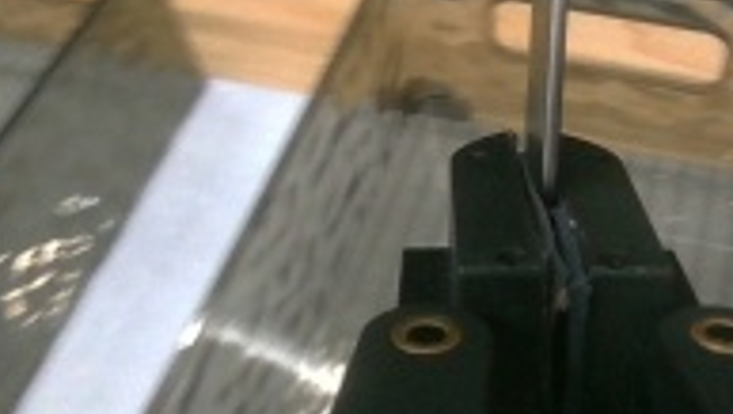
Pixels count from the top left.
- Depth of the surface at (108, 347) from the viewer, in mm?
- 295 mm
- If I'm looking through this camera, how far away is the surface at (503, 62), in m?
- 0.302 m
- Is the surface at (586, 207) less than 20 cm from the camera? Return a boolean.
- True
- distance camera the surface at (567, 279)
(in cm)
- 7.7 cm
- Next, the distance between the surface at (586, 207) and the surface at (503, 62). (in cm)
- 22.6 cm
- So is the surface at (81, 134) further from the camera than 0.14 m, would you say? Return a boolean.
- True
